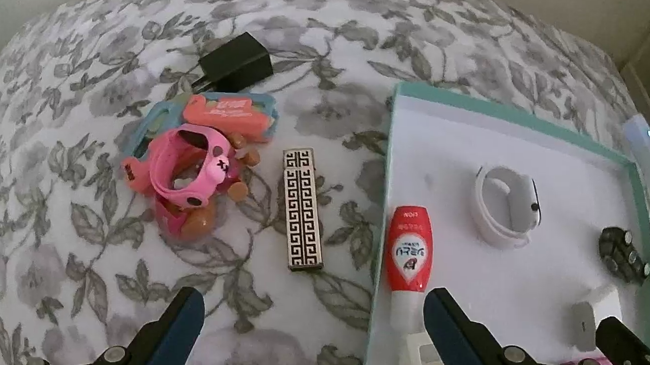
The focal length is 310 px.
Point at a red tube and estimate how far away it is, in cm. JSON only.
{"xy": [409, 250], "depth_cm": 17.4}
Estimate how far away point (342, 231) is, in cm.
20.3
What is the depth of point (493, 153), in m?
0.22
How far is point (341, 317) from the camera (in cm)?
18.3
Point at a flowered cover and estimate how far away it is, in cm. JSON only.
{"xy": [263, 340], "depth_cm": 17.7}
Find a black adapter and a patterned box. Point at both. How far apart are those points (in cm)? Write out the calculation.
Black adapter: at (238, 62), depth ~ 22.7 cm
Patterned box: at (304, 210), depth ~ 19.3 cm
Difference in the image plane ~ 13.2 cm
Depth difference = 22.7 - 19.3 = 3.4 cm
Distance = sqrt(difference in the image plane**2 + depth difference**2) = sqrt(13.2**2 + 3.4**2) = 13.6 cm
